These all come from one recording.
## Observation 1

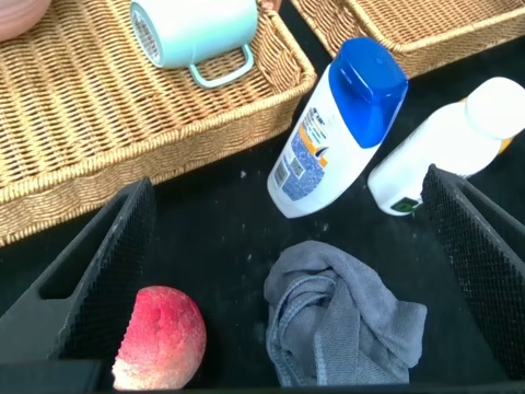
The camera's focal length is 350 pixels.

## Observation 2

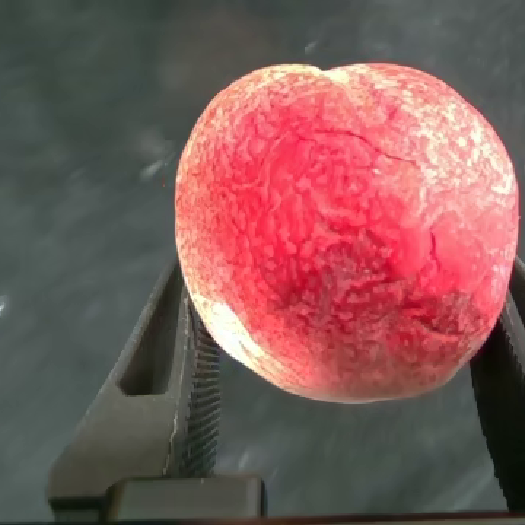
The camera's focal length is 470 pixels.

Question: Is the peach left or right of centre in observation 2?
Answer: right

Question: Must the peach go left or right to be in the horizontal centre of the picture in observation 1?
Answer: right

